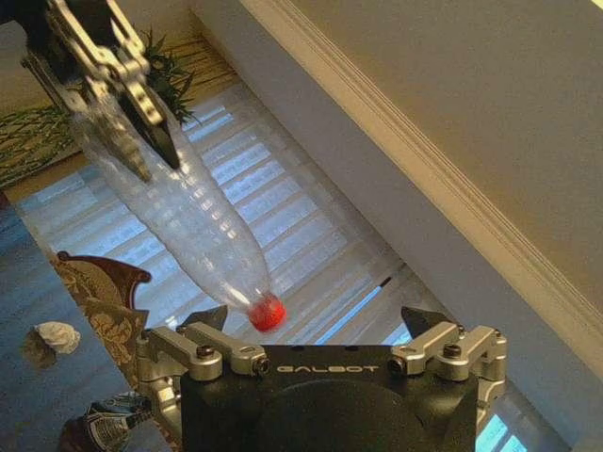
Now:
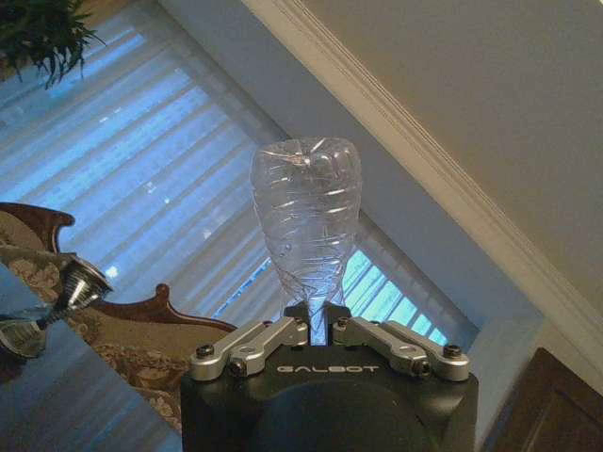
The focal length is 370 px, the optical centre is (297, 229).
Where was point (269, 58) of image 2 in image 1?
[346, 138]
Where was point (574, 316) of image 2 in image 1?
out of view
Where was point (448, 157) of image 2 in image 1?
[531, 244]
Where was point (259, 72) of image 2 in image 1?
[334, 149]
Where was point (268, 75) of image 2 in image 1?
[342, 153]
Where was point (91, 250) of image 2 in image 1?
[161, 306]
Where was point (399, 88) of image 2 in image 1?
[475, 171]
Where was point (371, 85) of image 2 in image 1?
[446, 166]
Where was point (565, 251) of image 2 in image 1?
out of view
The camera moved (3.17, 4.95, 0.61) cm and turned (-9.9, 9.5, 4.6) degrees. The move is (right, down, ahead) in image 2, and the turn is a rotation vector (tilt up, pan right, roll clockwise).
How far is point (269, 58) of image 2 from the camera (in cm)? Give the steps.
Match in image 1: (346, 138)
Lens distortion: small
With the camera's turn undone = (346, 138) rotated by (9.9, -9.5, -4.6) degrees = (275, 66)
Shift in y = 66 - 58 = 8 px, too small to triangulate
Depth by eye ≈ 214.7 cm
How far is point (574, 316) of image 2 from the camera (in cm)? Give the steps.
Match in image 1: out of view, so can't triangulate
Depth by eye ≈ 207.1 cm
